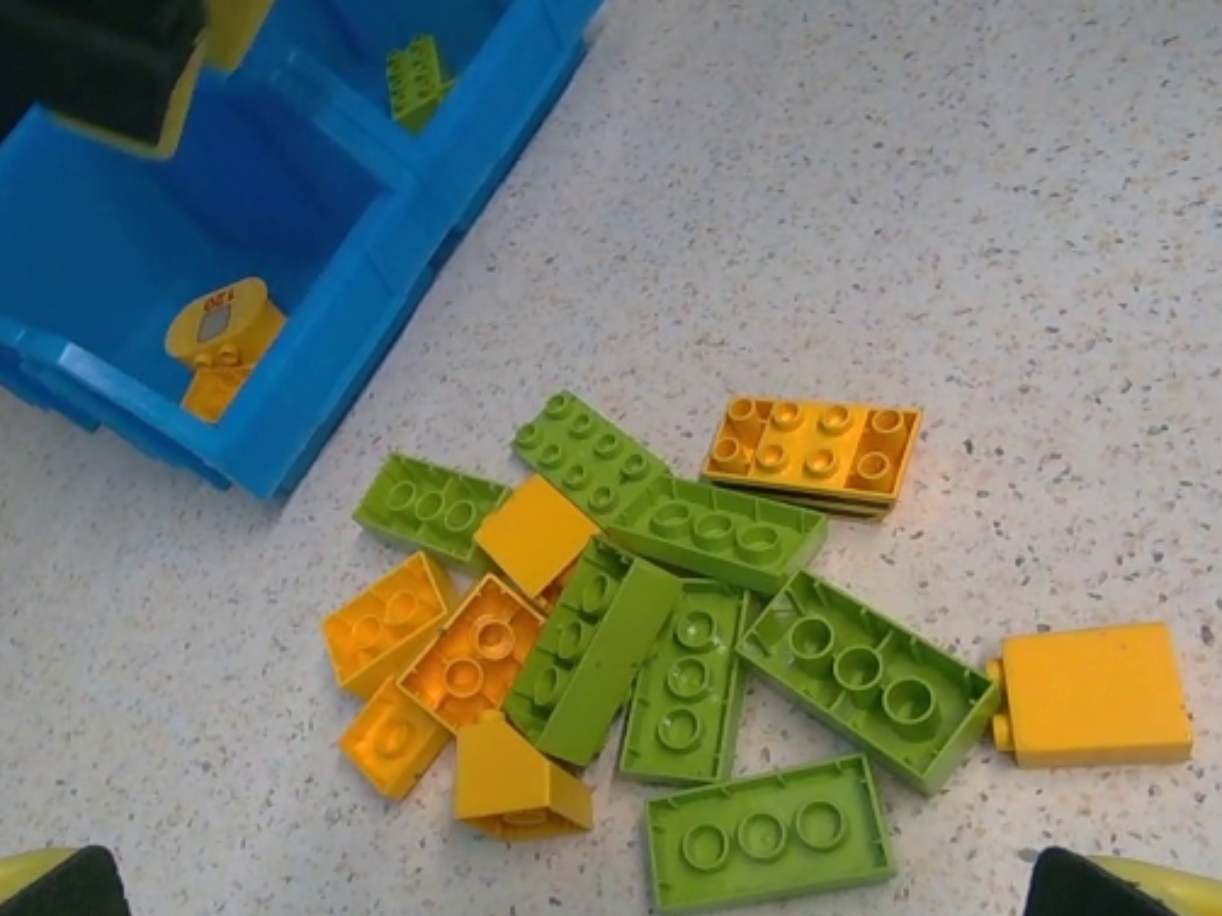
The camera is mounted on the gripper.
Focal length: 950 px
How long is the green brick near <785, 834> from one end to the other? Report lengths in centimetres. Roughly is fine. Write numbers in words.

six centimetres

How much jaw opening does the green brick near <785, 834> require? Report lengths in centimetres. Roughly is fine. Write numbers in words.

three centimetres

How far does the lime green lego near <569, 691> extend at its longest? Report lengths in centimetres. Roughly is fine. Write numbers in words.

six centimetres

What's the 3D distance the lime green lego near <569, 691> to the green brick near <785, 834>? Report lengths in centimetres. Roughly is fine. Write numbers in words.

seven centimetres

